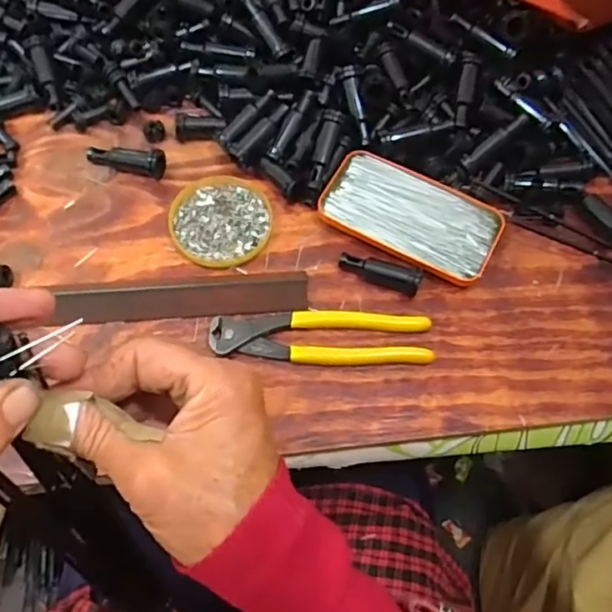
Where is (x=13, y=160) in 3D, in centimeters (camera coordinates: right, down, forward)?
(-25.5, -12.7, 51.1)

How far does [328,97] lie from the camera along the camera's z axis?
1.720 feet

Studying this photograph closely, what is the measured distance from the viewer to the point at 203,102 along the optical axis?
546 millimetres

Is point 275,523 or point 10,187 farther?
point 10,187

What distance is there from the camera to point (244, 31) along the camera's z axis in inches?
21.35

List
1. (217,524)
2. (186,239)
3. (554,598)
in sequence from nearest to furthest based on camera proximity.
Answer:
1. (217,524)
2. (186,239)
3. (554,598)

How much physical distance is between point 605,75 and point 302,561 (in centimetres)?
53.4

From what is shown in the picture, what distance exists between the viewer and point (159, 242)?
48.9 cm

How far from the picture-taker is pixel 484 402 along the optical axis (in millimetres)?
434

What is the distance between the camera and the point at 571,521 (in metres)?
0.769

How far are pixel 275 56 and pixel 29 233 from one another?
26.4 centimetres

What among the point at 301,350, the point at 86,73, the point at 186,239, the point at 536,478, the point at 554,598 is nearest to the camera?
the point at 301,350

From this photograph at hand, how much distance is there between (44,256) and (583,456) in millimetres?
929

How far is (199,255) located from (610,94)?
0.410 metres

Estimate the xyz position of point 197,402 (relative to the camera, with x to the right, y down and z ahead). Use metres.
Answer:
(-0.045, 0.040, 0.241)

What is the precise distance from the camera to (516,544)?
3.135 ft

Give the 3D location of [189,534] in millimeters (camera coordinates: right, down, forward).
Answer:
(-44, 87, 223)

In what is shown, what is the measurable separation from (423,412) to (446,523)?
30.48 inches

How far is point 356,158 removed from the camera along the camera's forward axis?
50.7 centimetres

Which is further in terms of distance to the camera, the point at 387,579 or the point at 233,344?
the point at 387,579

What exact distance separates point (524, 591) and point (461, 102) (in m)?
0.742

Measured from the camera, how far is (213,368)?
248 mm

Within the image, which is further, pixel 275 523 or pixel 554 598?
pixel 554 598
